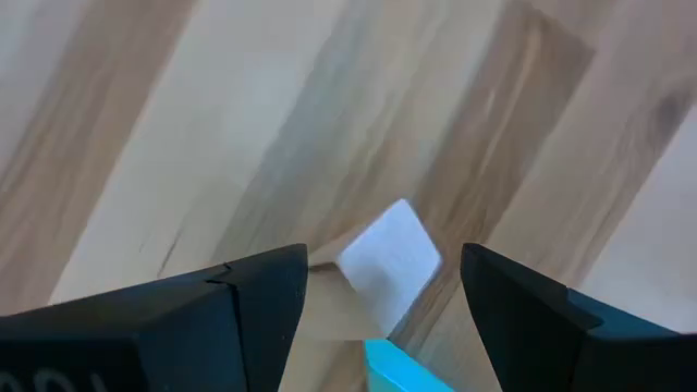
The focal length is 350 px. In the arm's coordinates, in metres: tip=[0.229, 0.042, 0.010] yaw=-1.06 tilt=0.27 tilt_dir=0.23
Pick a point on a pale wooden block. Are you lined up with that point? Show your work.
Pale wooden block: pixel (389, 259)
Spot straight below the gripper: (383, 259)
Offset right in the picture: about 0.002 m
Offset up in the picture: about 0.000 m
Picture right, in the arm's axes = (cos(yaw), sin(yaw)) = (cos(-1.06), sin(-1.06)) = (0.489, -0.872)
Picture up, in the arm's axes = (-sin(yaw), cos(yaw)) = (0.872, 0.489)
Move = offset right * picture right + offset up * picture up = 0.002 * (0.489, -0.872) + 0.000 * (0.872, 0.489) = (0.001, -0.002) m
Goal = tip + move = (0.229, 0.042) + (0.001, -0.002) = (0.230, 0.040) m
Distance to move = sqrt(0.001^2 + (-0.002)^2) = 0.002 m
Lined up (within 0.02 m)? 0.002 < 0.02, so yes
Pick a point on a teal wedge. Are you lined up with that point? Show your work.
Teal wedge: pixel (405, 368)
Spot straight below the gripper: (383, 259)
Offset right in the picture: about 0.010 m
Offset up in the picture: about -0.042 m
Picture right, in the arm's axes = (cos(yaw), sin(yaw)) = (cos(-1.06), sin(-1.06)) = (0.489, -0.872)
Picture up, in the arm's axes = (-sin(yaw), cos(yaw)) = (0.872, 0.489)
Move = offset right * picture right + offset up * picture up = 0.010 * (0.489, -0.872) + (-0.042) * (0.872, 0.489) = (-0.032, -0.029) m
Goal = tip + move = (0.229, 0.042) + (-0.032, -0.029) = (0.197, 0.013) m
Distance to move = sqrt((-0.032)^2 + (-0.029)^2) = 0.043 m
Lined up (within 0.02 m)? 0.043 >= 0.02, so no
